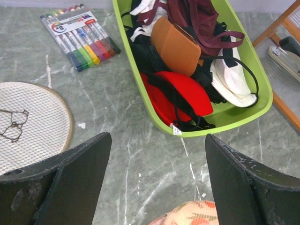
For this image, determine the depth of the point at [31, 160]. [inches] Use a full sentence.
The distance between the lens and the point at [31, 160] is 12.9in.

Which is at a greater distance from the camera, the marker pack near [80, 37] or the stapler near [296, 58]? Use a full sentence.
Of the marker pack near [80, 37] and the stapler near [296, 58], the more distant from the viewpoint is the stapler.

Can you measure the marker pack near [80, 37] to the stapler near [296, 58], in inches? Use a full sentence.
The segment joining the marker pack near [80, 37] and the stapler near [296, 58] has a length of 20.5in.

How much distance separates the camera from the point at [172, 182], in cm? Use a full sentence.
Looking through the camera, the point at [172, 182] is about 37.1cm away.

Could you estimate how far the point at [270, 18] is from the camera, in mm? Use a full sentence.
From the viewpoint of this photo, the point at [270, 18] is 621mm away.

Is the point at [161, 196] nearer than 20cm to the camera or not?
no

